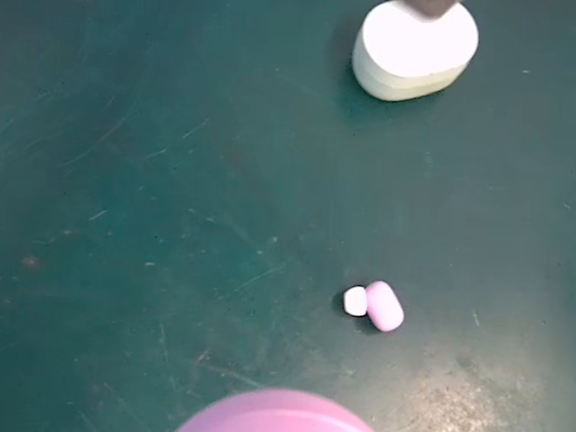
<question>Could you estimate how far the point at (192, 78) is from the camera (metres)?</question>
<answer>The depth is 0.294 metres.</answer>
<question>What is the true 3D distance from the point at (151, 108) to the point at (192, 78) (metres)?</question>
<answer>About 0.026 metres apart.</answer>
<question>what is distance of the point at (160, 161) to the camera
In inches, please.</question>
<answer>Roughly 10.8 inches.</answer>
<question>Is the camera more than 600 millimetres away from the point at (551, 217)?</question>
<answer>no</answer>
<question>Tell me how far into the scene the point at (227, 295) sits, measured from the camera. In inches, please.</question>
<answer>Approximately 10.2 inches.</answer>
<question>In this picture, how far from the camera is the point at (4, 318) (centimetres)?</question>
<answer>About 23.6 centimetres from the camera.</answer>
